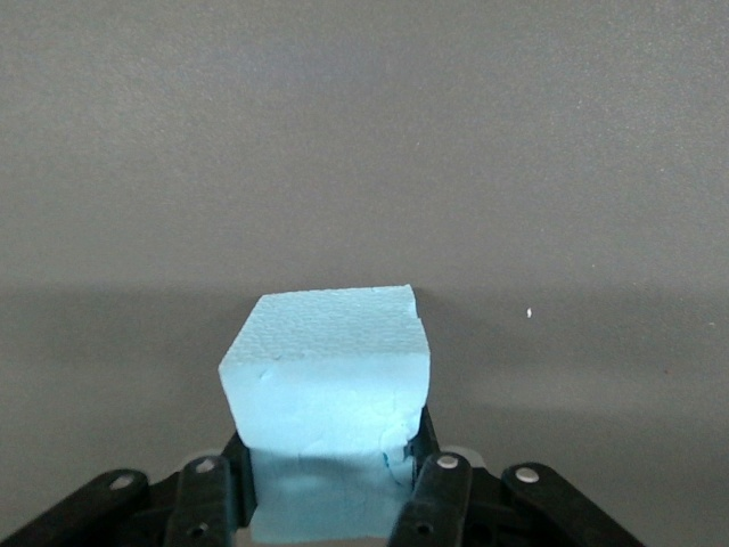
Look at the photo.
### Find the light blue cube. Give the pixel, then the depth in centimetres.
(x=325, y=376), 11.6 cm

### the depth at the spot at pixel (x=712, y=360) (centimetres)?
It's about 17.8 cm away.

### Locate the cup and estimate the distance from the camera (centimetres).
No cup in view, so I can't say.

